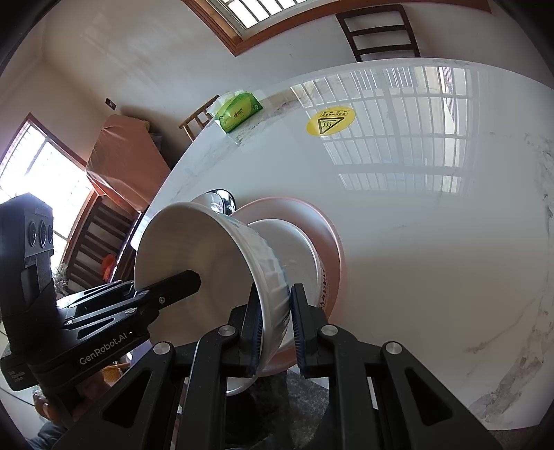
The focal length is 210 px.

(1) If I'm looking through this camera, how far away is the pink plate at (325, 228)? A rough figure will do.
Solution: approx. 6 inches
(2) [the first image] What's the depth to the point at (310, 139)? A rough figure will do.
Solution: approx. 13 inches
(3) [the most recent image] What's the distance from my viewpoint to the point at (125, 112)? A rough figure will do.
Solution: approx. 69 inches
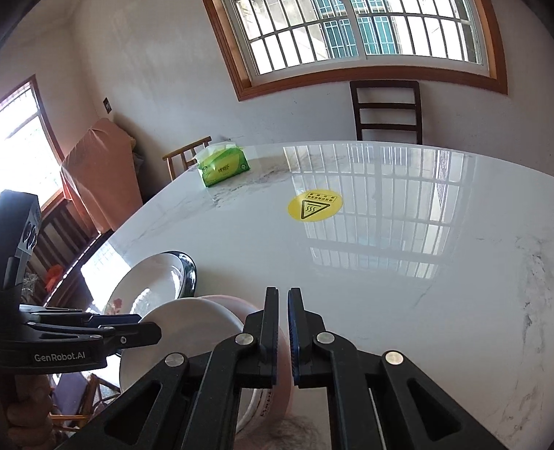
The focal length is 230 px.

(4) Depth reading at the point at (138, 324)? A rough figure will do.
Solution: approx. 5 inches
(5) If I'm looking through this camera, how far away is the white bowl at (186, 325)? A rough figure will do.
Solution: approx. 7 inches
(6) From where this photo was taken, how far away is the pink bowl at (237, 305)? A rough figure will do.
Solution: approx. 7 inches
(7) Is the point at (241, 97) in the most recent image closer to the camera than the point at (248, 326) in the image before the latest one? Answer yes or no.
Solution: no
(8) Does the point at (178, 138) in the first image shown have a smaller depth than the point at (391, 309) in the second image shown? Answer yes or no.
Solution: no
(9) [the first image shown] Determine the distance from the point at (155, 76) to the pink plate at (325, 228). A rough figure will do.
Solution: approx. 80 inches
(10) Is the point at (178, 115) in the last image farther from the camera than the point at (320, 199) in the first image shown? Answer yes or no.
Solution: yes
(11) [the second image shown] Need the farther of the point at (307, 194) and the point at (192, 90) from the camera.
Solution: the point at (192, 90)
